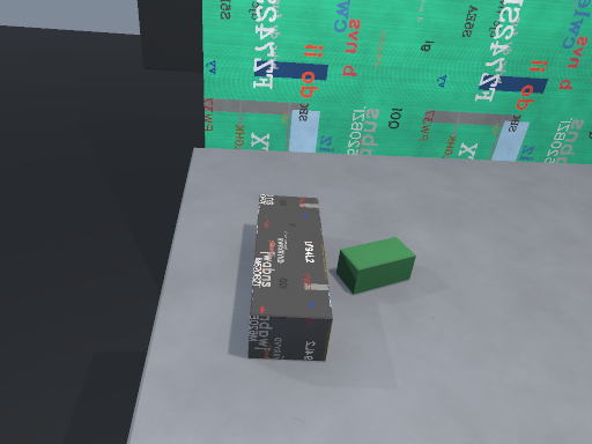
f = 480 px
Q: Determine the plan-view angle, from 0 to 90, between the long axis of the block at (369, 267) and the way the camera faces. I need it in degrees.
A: 61
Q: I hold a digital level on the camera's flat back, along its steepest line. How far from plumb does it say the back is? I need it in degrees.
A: 33
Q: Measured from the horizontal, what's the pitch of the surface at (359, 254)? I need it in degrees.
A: 0
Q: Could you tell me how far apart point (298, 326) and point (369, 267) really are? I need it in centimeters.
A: 8.7
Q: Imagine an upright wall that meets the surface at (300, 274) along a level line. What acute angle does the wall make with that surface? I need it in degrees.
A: 90
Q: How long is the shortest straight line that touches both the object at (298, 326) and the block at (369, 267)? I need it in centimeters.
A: 1.5
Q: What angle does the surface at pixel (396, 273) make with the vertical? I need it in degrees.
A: 0
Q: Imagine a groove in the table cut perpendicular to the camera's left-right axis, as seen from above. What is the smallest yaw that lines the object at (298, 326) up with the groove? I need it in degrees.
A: 5
